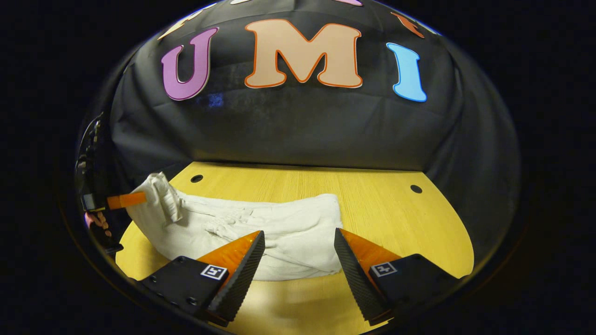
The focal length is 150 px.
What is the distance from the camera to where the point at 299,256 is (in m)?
0.22

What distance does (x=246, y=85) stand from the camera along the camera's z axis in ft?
1.23

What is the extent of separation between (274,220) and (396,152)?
20.06 inches

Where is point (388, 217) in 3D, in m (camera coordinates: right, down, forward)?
(0.253, 0.148, 0.349)

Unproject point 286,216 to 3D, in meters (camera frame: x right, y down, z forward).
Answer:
(-0.026, 0.106, 0.299)

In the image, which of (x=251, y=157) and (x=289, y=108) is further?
(x=251, y=157)

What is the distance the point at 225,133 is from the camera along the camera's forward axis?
484mm

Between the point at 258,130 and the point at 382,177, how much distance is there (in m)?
0.50

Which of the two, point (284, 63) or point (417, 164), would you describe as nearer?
point (284, 63)

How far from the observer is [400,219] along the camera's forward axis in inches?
13.30

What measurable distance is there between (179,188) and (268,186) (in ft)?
1.22

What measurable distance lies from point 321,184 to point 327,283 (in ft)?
1.16

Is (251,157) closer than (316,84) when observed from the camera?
No

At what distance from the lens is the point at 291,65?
0.33 metres

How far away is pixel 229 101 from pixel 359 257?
535mm

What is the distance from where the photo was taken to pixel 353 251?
0.10 m

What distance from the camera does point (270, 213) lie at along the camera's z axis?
31.6 cm

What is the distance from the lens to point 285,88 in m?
0.38

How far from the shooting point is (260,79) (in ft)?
1.19

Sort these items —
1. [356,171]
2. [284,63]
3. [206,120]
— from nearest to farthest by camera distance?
[284,63], [206,120], [356,171]

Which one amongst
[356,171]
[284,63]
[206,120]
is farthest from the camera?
[356,171]

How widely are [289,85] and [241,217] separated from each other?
427 mm

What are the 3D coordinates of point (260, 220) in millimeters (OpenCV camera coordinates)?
(-82, 120, 302)
